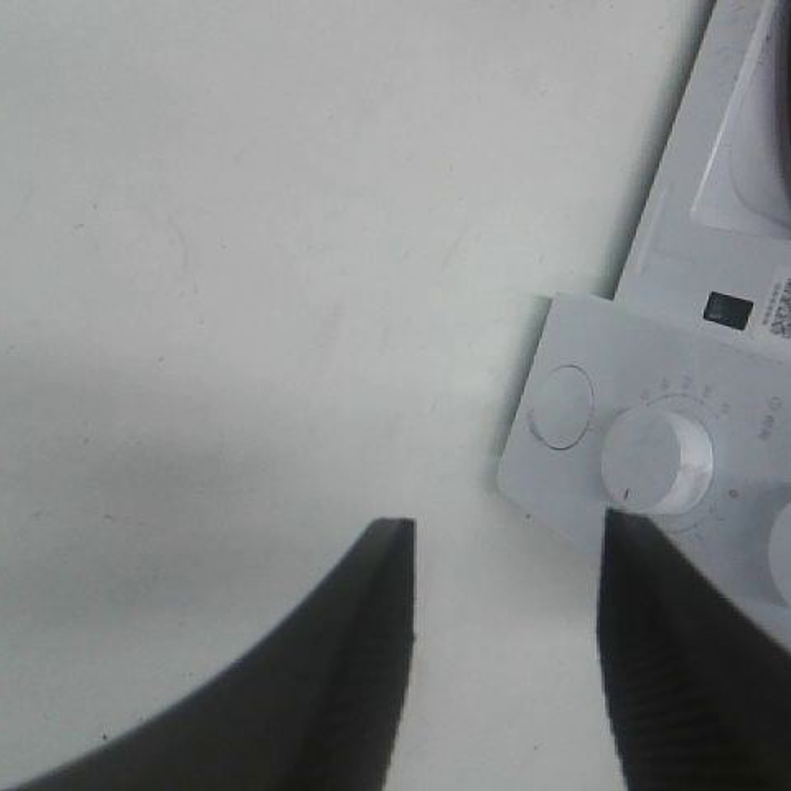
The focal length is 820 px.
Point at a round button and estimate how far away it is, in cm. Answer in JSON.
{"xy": [656, 449], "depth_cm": 28.7}
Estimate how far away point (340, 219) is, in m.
0.317
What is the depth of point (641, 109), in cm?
38.5
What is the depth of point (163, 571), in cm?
31.4
